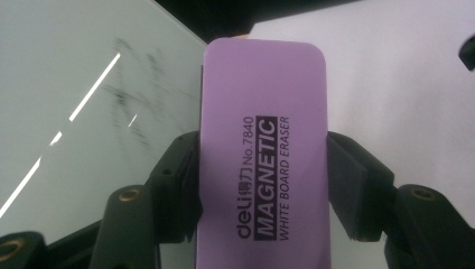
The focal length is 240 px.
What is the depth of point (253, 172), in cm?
8.1
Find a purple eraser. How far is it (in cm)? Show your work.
Position in the image: (264, 223)
Opposite edges: (201, 154), (325, 154)
Size in pixels = 325 − 201 = 124 px
Real size ≈ 4.3 cm
Depth = focal length × real size ÷ size in pixels = 240 × 4.3 ÷ 124 = 8.3 cm
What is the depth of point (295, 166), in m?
0.083
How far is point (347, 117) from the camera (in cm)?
27.5
